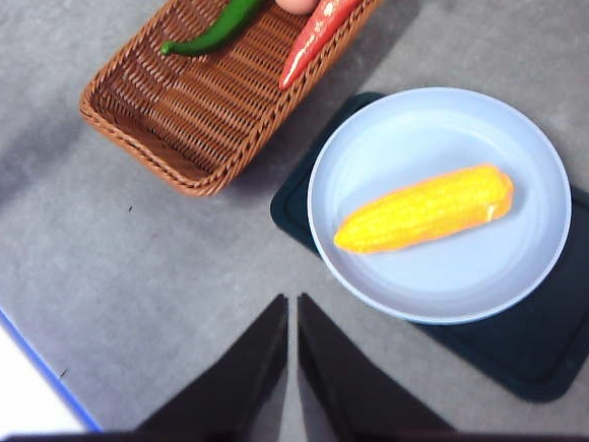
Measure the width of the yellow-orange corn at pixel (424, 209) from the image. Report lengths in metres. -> Close to 0.044 m.
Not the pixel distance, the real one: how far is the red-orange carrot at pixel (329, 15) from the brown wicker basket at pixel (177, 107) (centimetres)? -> About 18.0 cm apart.
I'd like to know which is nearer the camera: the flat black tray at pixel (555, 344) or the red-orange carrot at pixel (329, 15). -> The nearer one is the flat black tray.
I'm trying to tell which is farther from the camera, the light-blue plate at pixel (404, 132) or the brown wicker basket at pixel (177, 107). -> The brown wicker basket sits farther back.
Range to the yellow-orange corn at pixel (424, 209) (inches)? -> Its depth is about 13.4 in.
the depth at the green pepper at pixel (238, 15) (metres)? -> 0.484 m or so.
